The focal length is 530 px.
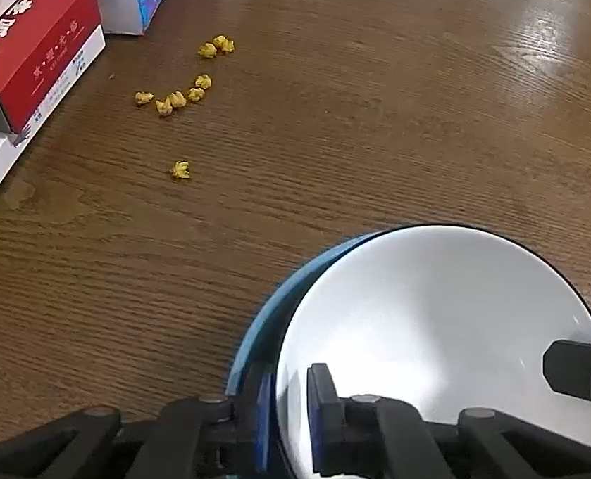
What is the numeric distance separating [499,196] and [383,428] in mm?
259

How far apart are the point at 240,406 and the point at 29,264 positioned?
201 mm

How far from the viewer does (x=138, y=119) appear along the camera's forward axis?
0.32 metres

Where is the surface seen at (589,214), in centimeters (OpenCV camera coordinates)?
(20.0, -1.8, 32.0)

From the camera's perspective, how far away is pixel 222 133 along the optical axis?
319 millimetres

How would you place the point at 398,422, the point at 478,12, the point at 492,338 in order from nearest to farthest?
the point at 398,422, the point at 492,338, the point at 478,12

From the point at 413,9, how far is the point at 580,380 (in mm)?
345

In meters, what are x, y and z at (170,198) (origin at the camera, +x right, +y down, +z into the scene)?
(-0.070, -0.024, 0.292)

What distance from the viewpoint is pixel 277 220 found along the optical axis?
29.1cm

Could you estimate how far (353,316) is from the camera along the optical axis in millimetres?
186

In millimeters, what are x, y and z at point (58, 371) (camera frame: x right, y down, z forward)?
(-117, 65, 237)

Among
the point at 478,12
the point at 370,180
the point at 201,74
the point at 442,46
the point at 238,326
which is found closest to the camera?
the point at 238,326

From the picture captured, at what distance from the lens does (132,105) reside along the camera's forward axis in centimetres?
32.5

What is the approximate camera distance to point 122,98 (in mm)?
327

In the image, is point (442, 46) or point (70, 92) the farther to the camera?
point (442, 46)

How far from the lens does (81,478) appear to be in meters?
0.07

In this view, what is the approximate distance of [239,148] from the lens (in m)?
0.31

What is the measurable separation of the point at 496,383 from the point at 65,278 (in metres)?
0.22

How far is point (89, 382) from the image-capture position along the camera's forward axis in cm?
23.6

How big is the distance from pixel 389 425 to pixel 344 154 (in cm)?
24.3

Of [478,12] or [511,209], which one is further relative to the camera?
[478,12]

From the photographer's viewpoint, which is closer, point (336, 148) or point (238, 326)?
point (238, 326)

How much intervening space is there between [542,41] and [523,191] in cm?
18.7
